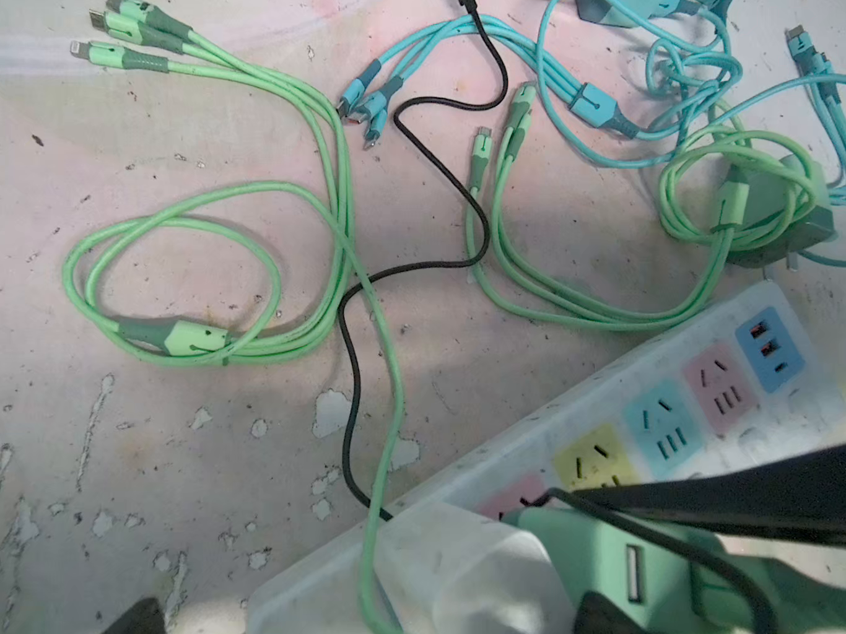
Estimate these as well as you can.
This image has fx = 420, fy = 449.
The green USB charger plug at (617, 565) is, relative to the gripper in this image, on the right.
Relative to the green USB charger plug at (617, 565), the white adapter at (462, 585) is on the left in the image.
